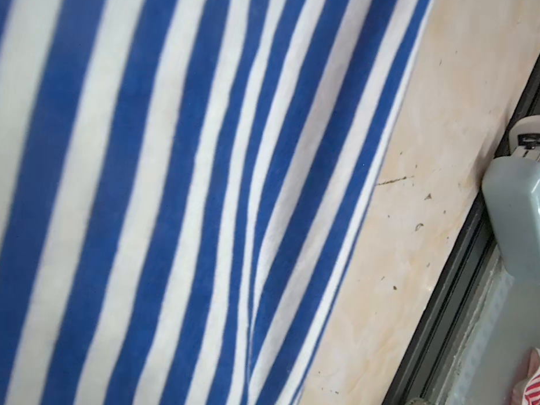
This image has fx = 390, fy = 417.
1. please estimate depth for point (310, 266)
roughly 132 mm
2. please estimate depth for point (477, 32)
roughly 205 mm
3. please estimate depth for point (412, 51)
roughly 141 mm
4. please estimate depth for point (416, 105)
roughly 176 mm
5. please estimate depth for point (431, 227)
roughly 213 mm
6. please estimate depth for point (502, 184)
roughly 238 mm
